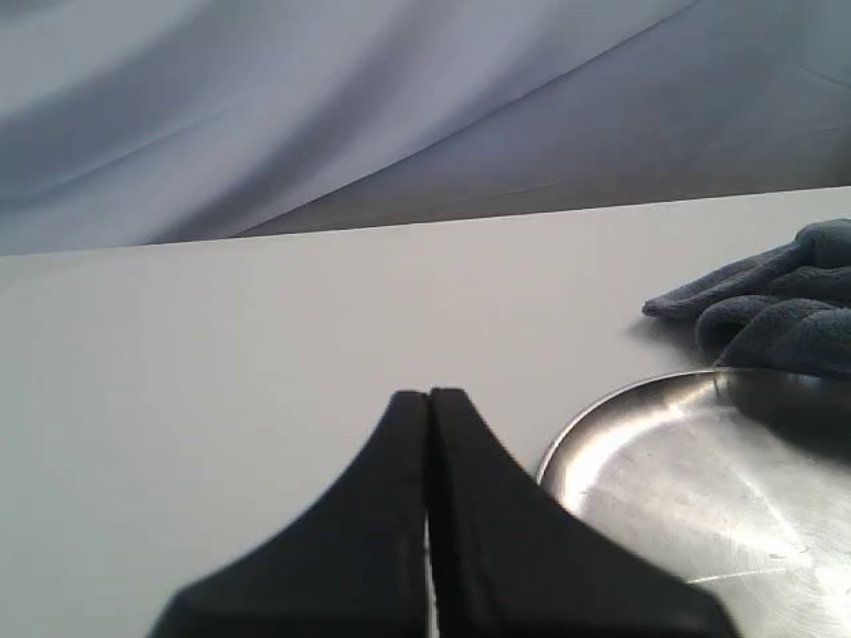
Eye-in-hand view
Which is nearer the gripper, the plate near 692,492 or the towel near 786,313?
Answer:
Among the towel near 786,313 and the plate near 692,492, the end effector's fingertips are closer to the plate.
